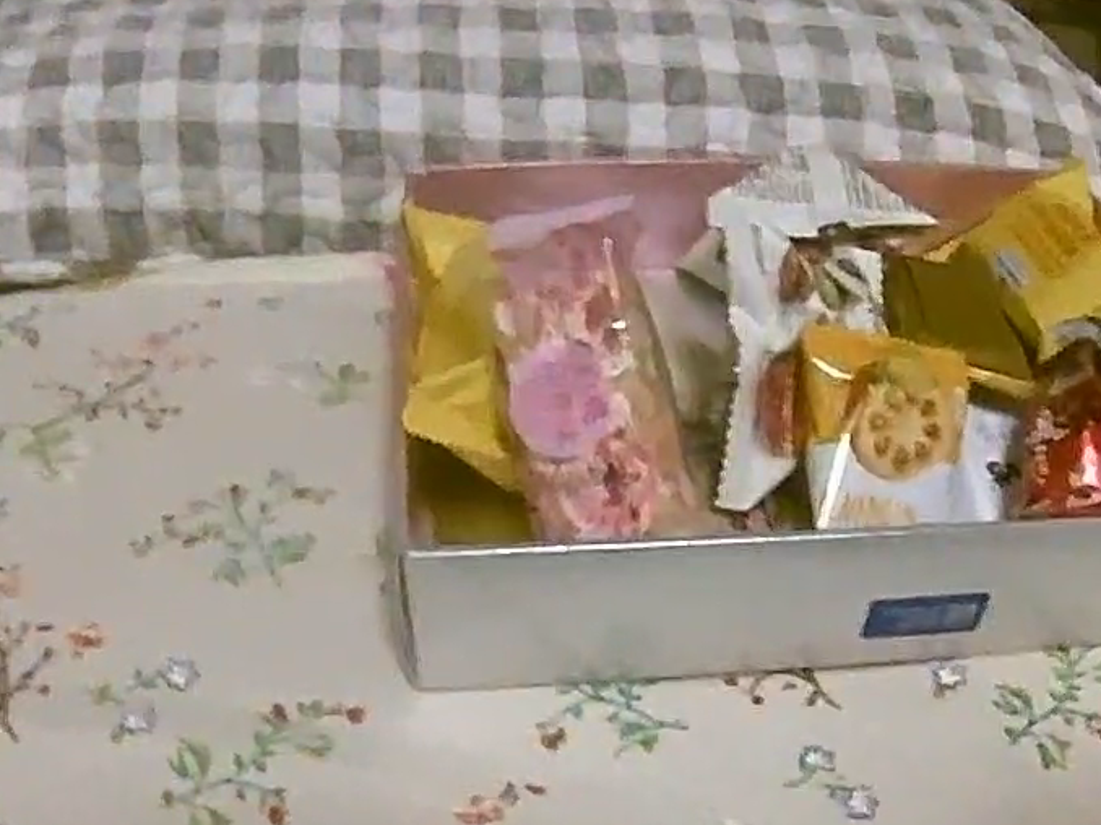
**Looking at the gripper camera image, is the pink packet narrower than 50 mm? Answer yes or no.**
Yes

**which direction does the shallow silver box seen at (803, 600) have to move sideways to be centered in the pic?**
Left

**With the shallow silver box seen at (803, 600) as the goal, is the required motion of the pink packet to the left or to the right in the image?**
Right

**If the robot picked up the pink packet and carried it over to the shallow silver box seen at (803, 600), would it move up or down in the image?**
Down

